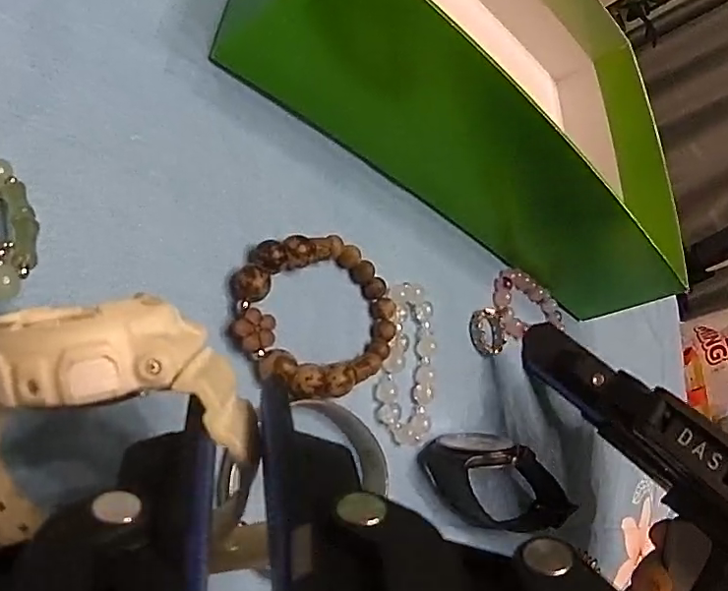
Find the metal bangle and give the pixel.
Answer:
(358, 441)

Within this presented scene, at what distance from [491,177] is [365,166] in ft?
0.172

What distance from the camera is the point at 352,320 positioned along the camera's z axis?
0.215 meters

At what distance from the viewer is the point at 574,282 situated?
1.033 ft

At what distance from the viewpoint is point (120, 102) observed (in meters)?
0.164

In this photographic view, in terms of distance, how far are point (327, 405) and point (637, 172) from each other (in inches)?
11.10

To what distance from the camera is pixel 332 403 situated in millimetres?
191

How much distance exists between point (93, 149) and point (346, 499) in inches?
4.84

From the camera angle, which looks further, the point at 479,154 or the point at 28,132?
the point at 479,154

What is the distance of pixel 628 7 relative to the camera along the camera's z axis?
2.315 meters

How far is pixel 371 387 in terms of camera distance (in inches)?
8.46

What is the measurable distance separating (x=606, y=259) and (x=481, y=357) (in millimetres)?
85

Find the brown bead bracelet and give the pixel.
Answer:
[314,323]

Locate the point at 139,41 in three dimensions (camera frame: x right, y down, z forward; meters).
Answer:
(-0.071, -0.082, 0.174)

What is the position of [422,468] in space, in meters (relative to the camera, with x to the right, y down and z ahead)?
(0.024, 0.066, 0.225)

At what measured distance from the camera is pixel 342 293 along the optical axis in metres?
0.214

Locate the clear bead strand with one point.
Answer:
[407, 362]

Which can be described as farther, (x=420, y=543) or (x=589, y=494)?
(x=589, y=494)

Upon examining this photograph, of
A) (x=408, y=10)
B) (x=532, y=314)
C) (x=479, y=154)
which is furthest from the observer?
(x=532, y=314)

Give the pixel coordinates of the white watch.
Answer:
[78, 372]

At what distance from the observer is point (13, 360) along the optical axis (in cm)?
7.6
